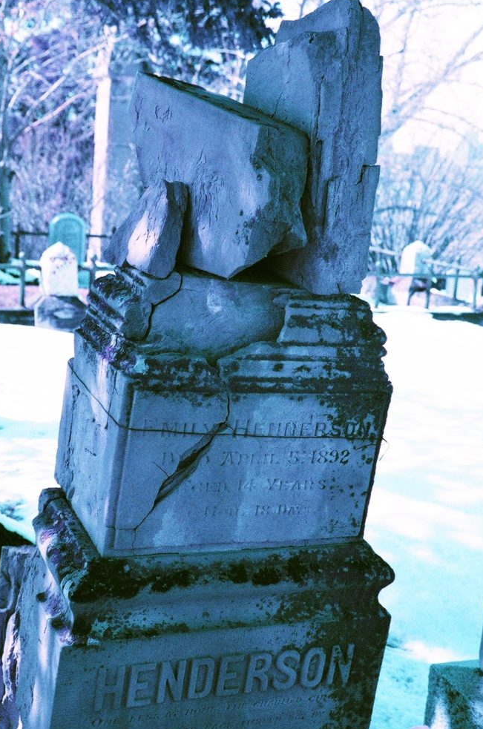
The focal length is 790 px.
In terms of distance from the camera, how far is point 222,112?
7.14 ft

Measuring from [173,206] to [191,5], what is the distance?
626 cm

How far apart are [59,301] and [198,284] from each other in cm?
854

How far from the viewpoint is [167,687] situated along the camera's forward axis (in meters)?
2.36

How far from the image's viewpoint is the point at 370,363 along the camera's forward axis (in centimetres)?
243

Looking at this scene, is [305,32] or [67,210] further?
[67,210]

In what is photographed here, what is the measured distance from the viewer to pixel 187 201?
2325mm

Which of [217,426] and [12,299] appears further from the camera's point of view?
[12,299]

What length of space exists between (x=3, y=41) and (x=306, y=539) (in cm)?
1530

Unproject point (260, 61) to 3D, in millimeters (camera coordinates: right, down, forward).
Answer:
(58, -941, 2435)

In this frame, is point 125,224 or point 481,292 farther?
point 481,292

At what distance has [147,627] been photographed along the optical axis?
7.50ft

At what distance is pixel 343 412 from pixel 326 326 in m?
0.27

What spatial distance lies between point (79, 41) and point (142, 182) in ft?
54.1

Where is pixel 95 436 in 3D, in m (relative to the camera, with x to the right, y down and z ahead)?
(-0.44, 0.21, 2.37)

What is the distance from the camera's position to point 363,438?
2490 millimetres

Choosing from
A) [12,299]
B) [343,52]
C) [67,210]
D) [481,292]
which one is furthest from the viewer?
[67,210]

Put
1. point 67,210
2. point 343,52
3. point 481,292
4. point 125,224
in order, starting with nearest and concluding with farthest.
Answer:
point 343,52 → point 125,224 → point 481,292 → point 67,210

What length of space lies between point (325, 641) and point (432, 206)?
19623 mm

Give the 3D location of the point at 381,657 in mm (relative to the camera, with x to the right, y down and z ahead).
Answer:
(459, 958, 2614)

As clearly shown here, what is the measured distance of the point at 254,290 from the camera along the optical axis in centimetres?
233

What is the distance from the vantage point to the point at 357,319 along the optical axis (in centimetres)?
243

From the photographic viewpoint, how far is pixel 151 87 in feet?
8.06
